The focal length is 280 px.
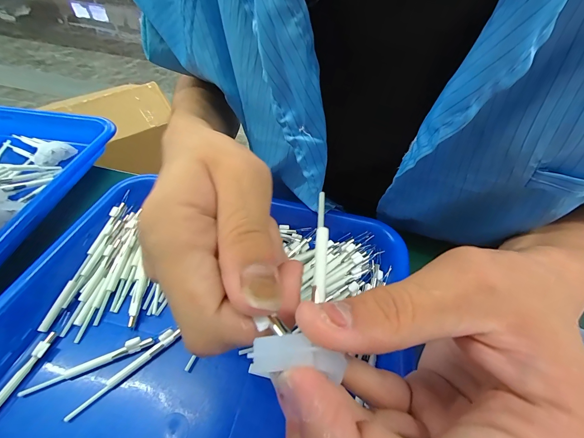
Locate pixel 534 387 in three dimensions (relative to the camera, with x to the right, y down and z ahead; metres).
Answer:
(0.069, 0.048, 0.077)

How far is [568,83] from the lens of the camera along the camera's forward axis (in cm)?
12.9

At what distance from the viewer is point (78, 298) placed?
193mm

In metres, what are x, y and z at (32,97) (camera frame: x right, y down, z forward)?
(-1.462, -0.686, 1.595)

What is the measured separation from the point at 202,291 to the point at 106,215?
7.27 inches

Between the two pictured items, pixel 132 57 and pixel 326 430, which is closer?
pixel 326 430

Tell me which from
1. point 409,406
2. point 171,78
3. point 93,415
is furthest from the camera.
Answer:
point 171,78

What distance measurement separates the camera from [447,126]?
0.460 feet

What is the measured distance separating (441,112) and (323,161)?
0.079 m

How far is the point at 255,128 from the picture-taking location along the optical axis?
8.55 inches

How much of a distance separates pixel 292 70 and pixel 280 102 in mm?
21

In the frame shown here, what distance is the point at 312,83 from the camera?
0.525ft

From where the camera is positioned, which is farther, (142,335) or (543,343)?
(142,335)

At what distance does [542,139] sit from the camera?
144 mm

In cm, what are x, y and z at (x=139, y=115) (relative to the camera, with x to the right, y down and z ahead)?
(-56.8, -38.7, 104.7)

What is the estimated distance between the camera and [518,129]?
147 millimetres

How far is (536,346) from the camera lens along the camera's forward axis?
8.3 centimetres

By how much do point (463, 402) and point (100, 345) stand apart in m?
0.202

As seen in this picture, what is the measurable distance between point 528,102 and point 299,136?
0.405 ft

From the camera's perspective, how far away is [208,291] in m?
0.091

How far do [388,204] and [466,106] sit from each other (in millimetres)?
104

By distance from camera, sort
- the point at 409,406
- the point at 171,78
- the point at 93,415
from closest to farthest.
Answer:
the point at 409,406 < the point at 93,415 < the point at 171,78

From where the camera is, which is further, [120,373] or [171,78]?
[171,78]
